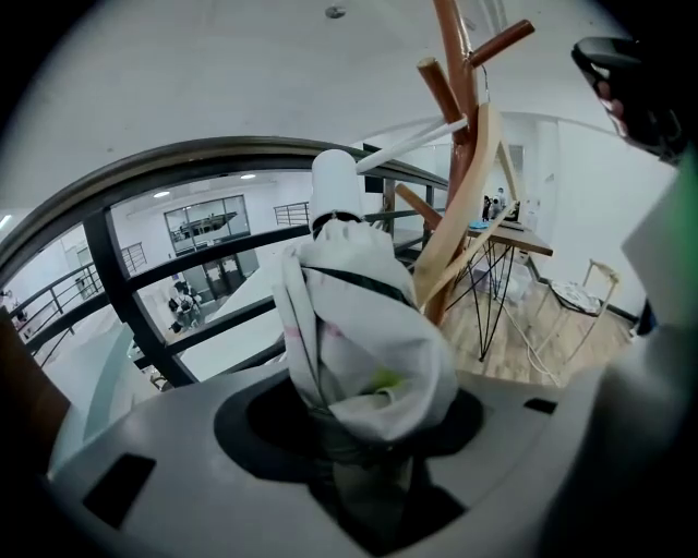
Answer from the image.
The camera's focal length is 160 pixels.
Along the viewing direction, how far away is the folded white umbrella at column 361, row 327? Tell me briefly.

6.9cm from the camera.

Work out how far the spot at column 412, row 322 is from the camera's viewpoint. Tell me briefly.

6.8cm from the camera.

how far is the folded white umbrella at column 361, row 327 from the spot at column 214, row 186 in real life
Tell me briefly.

Around 690.9cm.

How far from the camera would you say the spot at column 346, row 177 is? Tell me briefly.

I'd estimate 11.2cm.

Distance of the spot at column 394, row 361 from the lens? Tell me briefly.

Estimated at 6.8cm.

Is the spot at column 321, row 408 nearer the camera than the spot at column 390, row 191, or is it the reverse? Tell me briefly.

It looks like the spot at column 321, row 408 is nearer.

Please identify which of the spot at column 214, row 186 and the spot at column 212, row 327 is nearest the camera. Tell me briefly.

Pretty sure it's the spot at column 212, row 327.

